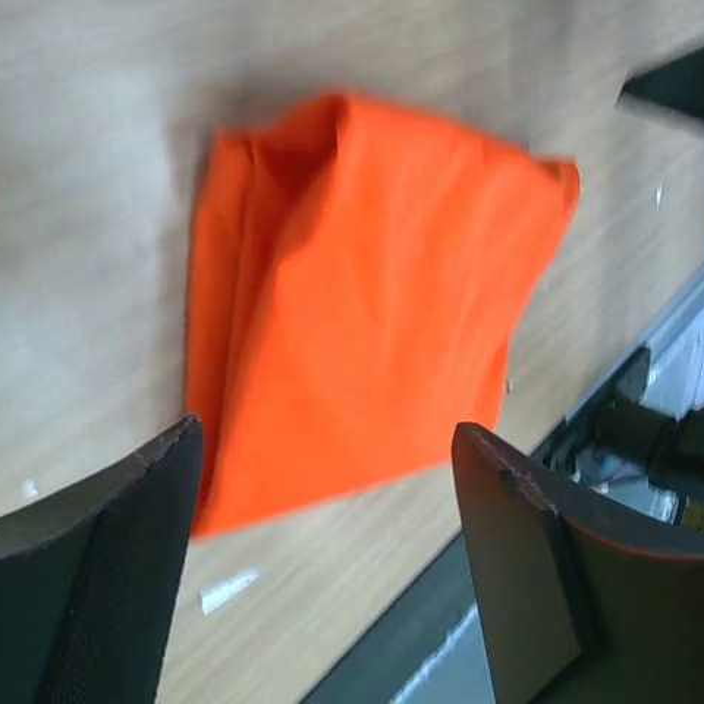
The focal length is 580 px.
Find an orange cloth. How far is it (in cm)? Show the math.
Location: (377, 241)
Opposite edges: (305, 506), (413, 110)
Apparent size = sqrt((413 - 305)^2 + (506 - 110)^2) = 410 px
Actual size ≈ 18.1 cm
Distance from the camera = focal length * actual size / apparent size = 580 * 18.1 / 410 = 25.6 cm
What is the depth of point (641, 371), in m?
0.618
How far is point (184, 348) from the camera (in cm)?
23.7
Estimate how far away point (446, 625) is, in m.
0.503
